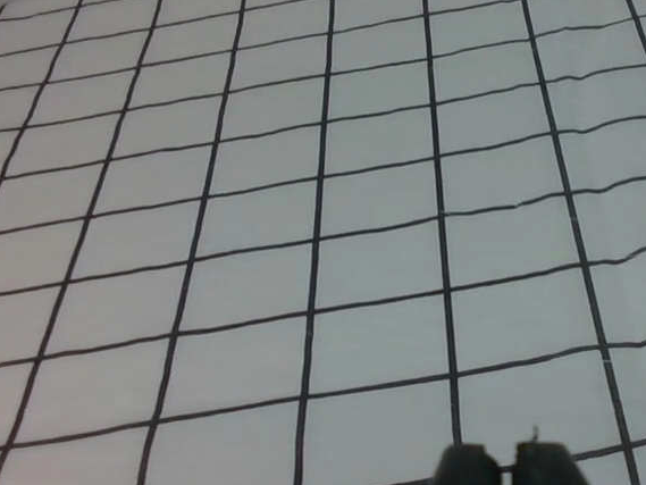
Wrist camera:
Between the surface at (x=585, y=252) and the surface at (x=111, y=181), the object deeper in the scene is the surface at (x=111, y=181).
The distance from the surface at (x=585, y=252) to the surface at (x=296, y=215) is 113 mm.
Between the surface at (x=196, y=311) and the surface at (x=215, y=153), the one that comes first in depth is the surface at (x=196, y=311).
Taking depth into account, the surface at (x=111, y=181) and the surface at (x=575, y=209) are 193 mm apart.
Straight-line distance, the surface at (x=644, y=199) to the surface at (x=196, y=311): 162 mm.
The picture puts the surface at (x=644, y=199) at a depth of 353 mm.
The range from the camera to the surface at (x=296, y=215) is 394 mm.
